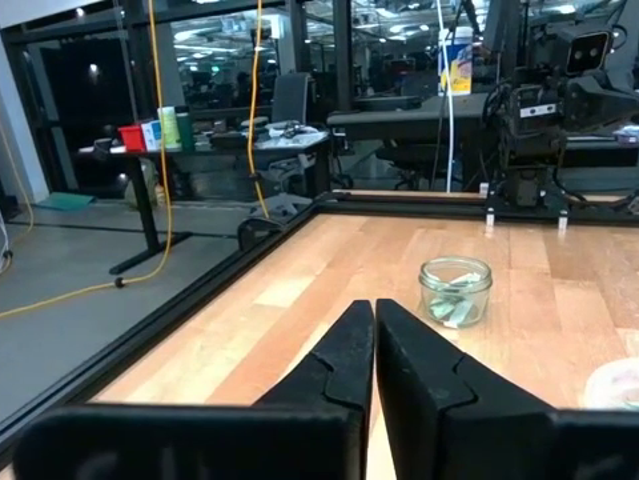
1. What's the distance to the spot at (73,383) from the camera position (cm)?
36 cm
2. Say the depth of the spot at (288,107). (Unit: cm)
347 cm
3. Let me know the depth of the spot at (607,358). (Unit: cm)
36 cm
4. The spot at (539,182) or the spot at (128,243): which one is nearer the camera?
The spot at (539,182)
5. Is the spot at (185,188) more than 860 cm from where the picture was taken? Return a boolean.
False
6. The spot at (131,26) is how far from the camera (cm)?
382 cm
7. If you measured straight from the spot at (607,358) to the spot at (131,26) with a ruler, what would you get (cm)?
443 cm
